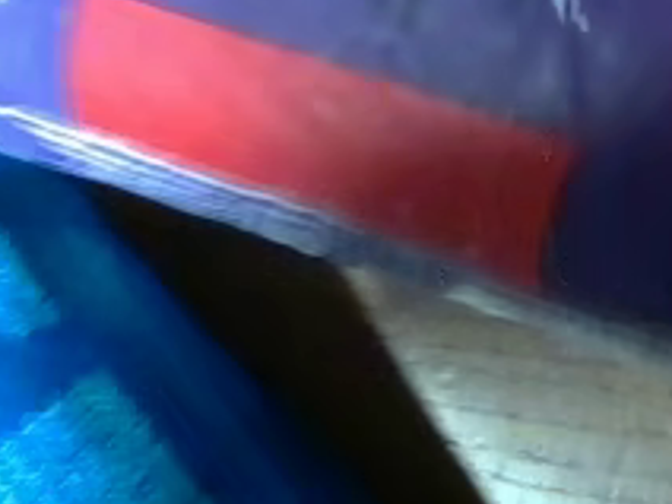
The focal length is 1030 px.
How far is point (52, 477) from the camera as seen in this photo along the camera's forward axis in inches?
4.34

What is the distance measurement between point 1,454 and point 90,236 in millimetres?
26

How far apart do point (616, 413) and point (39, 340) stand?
67 mm

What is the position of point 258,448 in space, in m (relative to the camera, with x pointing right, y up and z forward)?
(-0.009, -0.022, 0.117)

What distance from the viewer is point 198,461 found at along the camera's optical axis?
113mm

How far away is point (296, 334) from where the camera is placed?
0.436ft

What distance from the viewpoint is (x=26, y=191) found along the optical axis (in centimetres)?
11.7

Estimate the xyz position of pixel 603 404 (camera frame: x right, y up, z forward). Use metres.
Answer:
(0.032, -0.018, 0.122)

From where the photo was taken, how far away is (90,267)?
4.60 inches

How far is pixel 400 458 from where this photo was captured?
5.17 inches

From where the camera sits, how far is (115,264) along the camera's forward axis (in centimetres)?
11.9

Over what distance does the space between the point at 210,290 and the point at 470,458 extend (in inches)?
1.57

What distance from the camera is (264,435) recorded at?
0.119 metres

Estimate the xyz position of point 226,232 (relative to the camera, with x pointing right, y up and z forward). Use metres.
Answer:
(-0.014, 0.002, 0.134)

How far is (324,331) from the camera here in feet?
0.432
